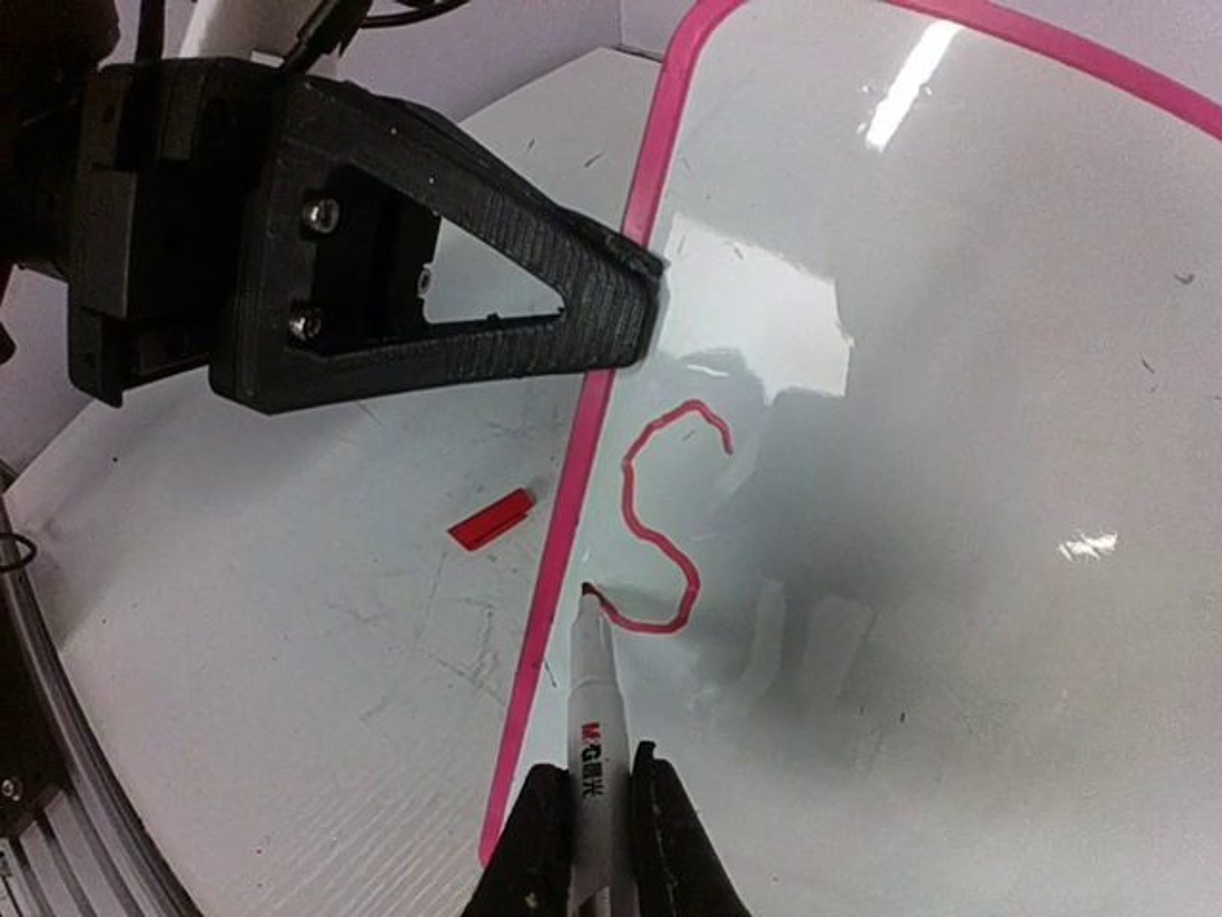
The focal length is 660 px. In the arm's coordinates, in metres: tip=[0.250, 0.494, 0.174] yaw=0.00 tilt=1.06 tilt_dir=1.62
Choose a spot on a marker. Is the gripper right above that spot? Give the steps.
Marker: at (604, 889)
Where the gripper would land: (640, 825)
Gap right in the image ≈ 0.001 m
Gap up in the image ≈ -0.015 m
Image right, in the arm's axes = (cos(yaw), sin(yaw)) = (cos(0.00), sin(0.00)) = (1.000, 0.000)
Image up, in the arm's axes = (-sin(yaw), cos(yaw)) = (0.000, 1.000)
Move = gap right × image right + gap up × image up = 0.001 × (1.000, 0.000) + (-0.015) × (0.000, 1.000) = (0.001, -0.015) m
New position = tip + move = (0.250, 0.494) + (0.001, -0.015) = (0.251, 0.479) m
Length of the move = √(0.001² + (-0.015)²) = 0.015 m
Lined up (within 0.02 m)? 0.015 < 0.02, so yes
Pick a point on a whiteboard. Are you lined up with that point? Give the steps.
Whiteboard: at (892, 516)
Where the gripper would land: (640, 825)
Gap right in the image ≈ 0.054 m
Gap up in the image ≈ 0.044 m
Image right, in the arm's axes = (cos(yaw), sin(yaw)) = (cos(0.00), sin(0.00)) = (1.000, 0.000)
Image up, in the arm's axes = (-sin(yaw), cos(yaw)) = (0.000, 1.000)
Move = gap right × image right + gap up × image up = 0.054 × (1.000, 0.000) + 0.044 × (0.000, 1.000) = (0.054, 0.044) m
New position = tip + move = (0.250, 0.494) + (0.054, 0.044) = (0.304, 0.538) m
Length of the move = √(0.054² + 0.044²) = 0.070 m
Lined up (within 0.02 m)? 0.070 ≥ 0.02, so no
